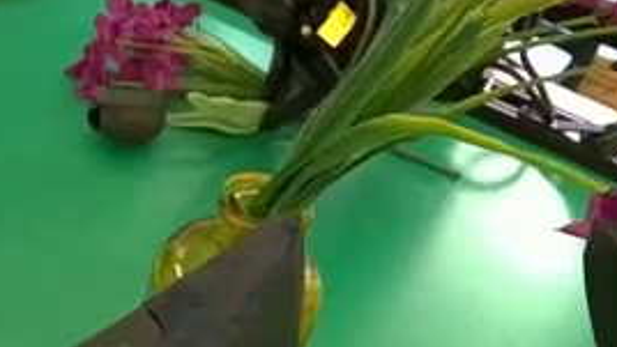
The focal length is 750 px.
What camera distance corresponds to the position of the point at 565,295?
504mm

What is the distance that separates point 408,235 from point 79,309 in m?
0.223

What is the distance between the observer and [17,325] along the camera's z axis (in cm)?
35.8

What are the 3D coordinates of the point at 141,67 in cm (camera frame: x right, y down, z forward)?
(-11.6, -7.5, 53.0)

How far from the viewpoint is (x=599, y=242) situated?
3.78 inches

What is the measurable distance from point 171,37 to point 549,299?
0.324 metres

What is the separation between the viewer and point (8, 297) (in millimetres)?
370

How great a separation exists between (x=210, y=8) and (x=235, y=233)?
472mm

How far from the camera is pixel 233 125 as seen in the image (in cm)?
53.6

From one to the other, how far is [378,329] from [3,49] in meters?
0.337

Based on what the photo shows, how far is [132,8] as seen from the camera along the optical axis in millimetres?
538

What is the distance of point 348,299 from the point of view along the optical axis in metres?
0.437

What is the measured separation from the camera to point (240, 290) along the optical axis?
0.267 ft

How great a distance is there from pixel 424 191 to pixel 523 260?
8.9 centimetres

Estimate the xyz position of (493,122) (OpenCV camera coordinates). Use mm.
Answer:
(172, -47, 677)

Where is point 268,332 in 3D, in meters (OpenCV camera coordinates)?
(-0.004, 0.018, 0.088)

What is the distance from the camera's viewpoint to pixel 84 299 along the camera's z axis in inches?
15.04
